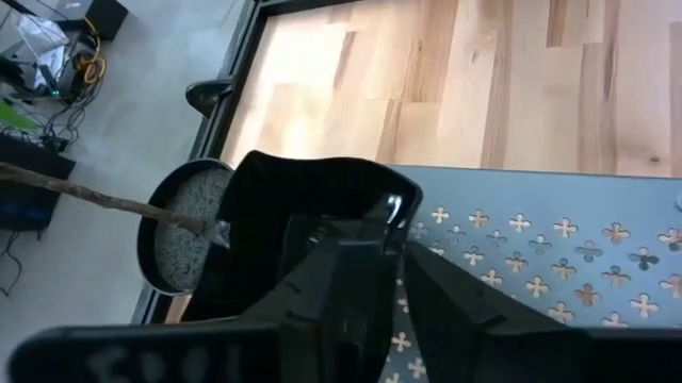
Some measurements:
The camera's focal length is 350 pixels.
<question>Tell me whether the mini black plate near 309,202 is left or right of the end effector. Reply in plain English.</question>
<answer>To reach the mini black plate near 309,202, the hand has to go left.</answer>
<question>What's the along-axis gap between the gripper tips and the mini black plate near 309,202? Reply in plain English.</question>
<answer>Ignoring sideways offset, the mini black plate near 309,202 is ahead of the fingertips along the gripper's axis by 42 millimetres.</answer>
